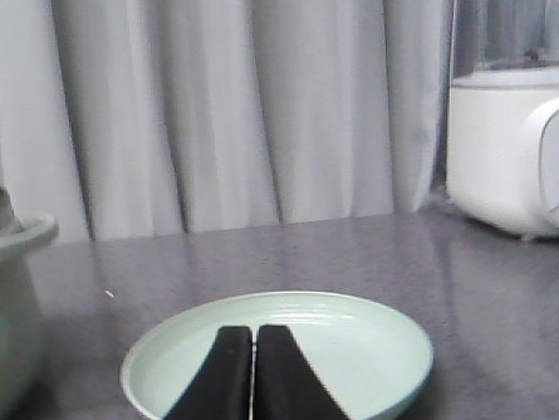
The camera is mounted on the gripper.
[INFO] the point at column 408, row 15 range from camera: 30.6 in
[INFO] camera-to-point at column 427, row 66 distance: 31.1 in
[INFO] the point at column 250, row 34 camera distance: 29.9 in
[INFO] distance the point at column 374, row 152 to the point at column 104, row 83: 14.1 in
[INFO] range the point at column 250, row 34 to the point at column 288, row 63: 2.5 in
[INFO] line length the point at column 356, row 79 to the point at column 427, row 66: 3.6 in
